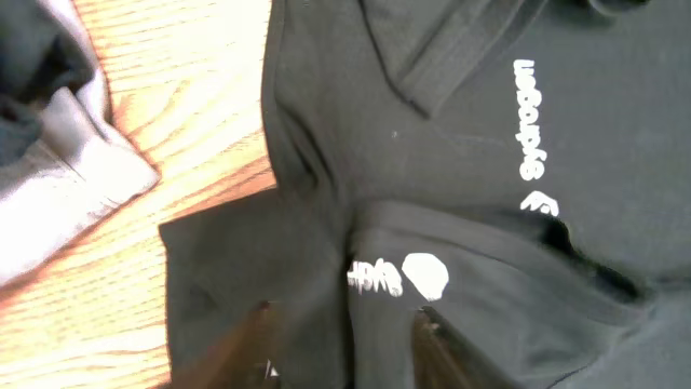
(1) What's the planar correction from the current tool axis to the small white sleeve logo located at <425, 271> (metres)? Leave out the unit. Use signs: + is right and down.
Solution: +0.041, +0.042
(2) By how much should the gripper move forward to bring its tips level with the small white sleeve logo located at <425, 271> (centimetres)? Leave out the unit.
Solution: 7.4
